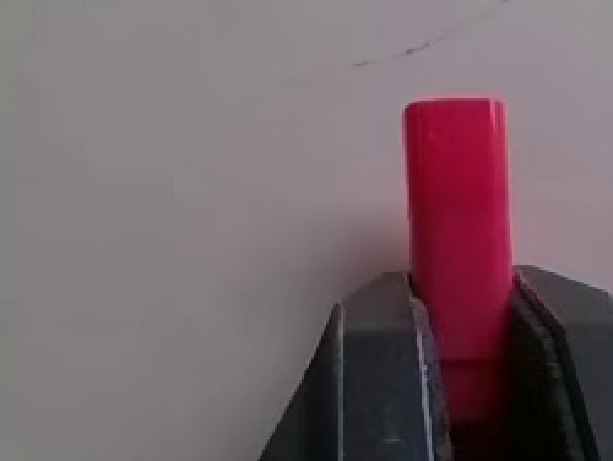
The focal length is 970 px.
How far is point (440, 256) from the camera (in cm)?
9.2
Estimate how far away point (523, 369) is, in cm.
8.4
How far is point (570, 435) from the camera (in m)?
0.071
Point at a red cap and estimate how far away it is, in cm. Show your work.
Location: (459, 197)
Edges: (453, 98), (472, 423)
Size in the image = sqrt((472 - 453)^2 + (423 - 98)^2) = 326 px
Real size ≈ 3.1 cm
Depth = focal length * real size / size in the image = 970 * 3.1 / 326 = 9.2 cm
